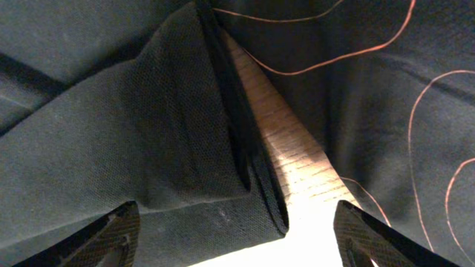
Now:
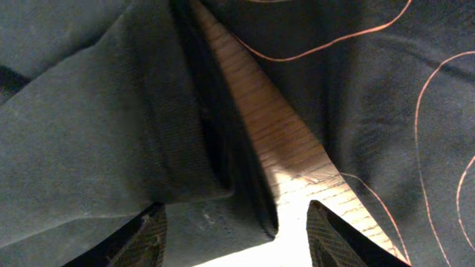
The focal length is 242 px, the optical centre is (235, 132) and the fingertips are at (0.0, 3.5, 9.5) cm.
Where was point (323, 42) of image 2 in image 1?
[326, 59]
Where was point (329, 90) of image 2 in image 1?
[331, 102]
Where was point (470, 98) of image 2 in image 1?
[458, 111]
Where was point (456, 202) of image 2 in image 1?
[445, 205]
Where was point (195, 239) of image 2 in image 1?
[210, 235]
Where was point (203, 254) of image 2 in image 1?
[217, 250]
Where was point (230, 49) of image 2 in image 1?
[242, 61]
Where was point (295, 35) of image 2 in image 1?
[300, 51]
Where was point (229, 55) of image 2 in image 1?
[241, 66]
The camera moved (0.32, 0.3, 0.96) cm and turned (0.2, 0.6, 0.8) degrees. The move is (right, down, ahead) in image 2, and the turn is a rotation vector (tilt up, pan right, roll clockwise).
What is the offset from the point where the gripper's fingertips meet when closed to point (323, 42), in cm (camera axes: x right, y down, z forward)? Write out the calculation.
Match in image 1: (326, 59)
Lens distortion: small
Corrected for the turn = (326, 59) rotated by (-0.2, -0.6, -0.8) degrees = (322, 59)
Parallax in y = 59 - 42 = 17 px
Pixels from centre = 59 - 132 = -73 px
Depth = (focal length * move down - pixels from centre * move ahead) / parallax = (242 * 0.3 - (-73) * 0.96) / 17 = (72.6 - (-70.08)) / 17 = 142.68 / 17 = 8.4 cm
Right of the camera = (x - centre x) * depth / focal length = (323 - 235) * 8.4 / 242 = 3.1 cm
Down from the camera = (y - centre y) * depth / focal length = (42 - 132) * 8.4 / 242 = -3.1 cm
Offset = (right, down, depth) - fingertips = (3.1, -3.1, 8.4) - (0.0, 3.5, 9.5) = (3.1, -6.6, -1.1) cm
Between the fingers? no
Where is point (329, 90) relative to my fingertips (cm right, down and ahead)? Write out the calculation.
Match in image 1: (331, 102)
Lens distortion: small
Corrected for the turn = (331, 102) rotated by (-0.2, -0.6, -0.8) degrees = (328, 102)
Parallax in y = 102 - 90 = 12 px
Pixels from centre = 102 - 132 = -30 px
Depth = (focal length * move down - pixels from centre * move ahead) / parallax = (242 * 0.3 - (-30) * 0.96) / 12 = (72.6 - (-28.8)) / 12 = 101.4 / 12 = 8.5 cm
Right of the camera = (x - centre x) * depth / focal length = (329 - 235) * 8.5 / 242 = 3.3 cm
Down from the camera = (y - centre y) * depth / focal length = (90 - 132) * 8.5 / 242 = -1.5 cm
Offset = (right, down, depth) - fingertips = (3.3, -1.5, 8.5) - (0.0, 3.5, 9.5) = (3.3, -5.0, -1.0) cm
Between the fingers? no
